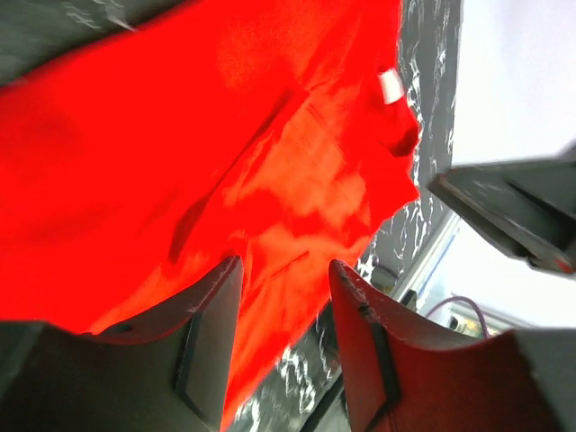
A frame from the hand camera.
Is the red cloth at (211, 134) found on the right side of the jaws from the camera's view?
No
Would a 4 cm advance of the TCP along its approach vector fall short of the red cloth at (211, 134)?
Yes
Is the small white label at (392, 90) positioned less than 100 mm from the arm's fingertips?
No
